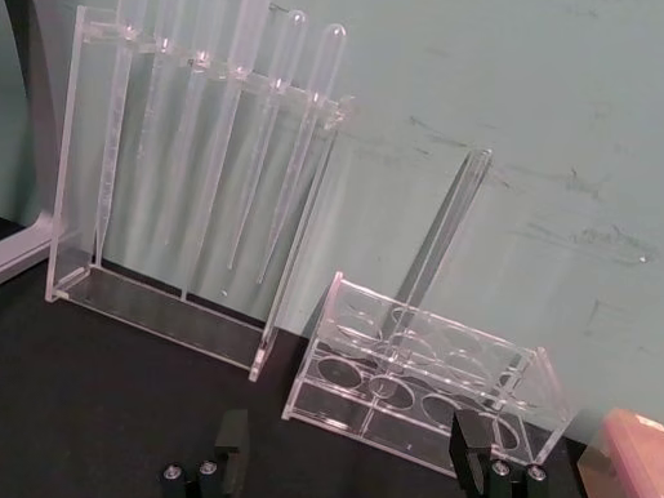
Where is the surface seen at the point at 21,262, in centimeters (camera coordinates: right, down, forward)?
(-21.5, 0.9, 34.7)

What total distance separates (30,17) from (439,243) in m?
0.287

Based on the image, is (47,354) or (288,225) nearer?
(47,354)

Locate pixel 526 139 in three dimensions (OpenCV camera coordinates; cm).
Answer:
(12.3, -6.9, 32.3)

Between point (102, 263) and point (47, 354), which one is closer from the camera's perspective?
point (47, 354)

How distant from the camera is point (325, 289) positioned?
0.387m

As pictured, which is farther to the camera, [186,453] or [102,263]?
[102,263]

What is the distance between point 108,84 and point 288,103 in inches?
4.56

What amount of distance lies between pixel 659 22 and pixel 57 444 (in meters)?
0.391

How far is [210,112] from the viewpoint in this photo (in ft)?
1.159

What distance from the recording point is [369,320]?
380 mm

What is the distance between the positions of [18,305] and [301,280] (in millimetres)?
191

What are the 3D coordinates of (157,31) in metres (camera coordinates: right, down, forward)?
(-0.100, -0.125, 0.293)

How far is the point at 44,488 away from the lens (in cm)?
22.0

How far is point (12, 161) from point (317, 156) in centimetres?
24.7

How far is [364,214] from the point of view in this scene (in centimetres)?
36.0

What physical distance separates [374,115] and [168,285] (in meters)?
0.207

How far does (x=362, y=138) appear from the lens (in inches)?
13.44

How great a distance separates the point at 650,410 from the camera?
0.372 metres

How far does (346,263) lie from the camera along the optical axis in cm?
37.6

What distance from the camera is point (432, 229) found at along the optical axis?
355mm
